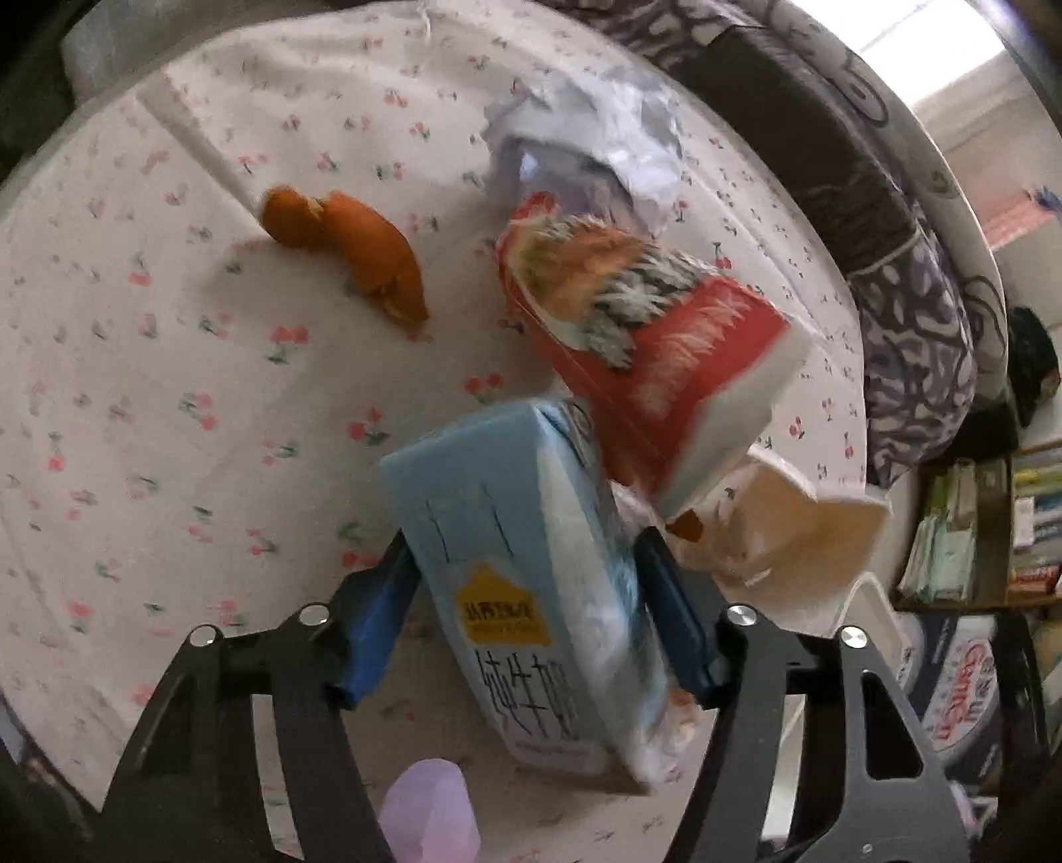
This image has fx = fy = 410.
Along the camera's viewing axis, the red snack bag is 83 mm out.
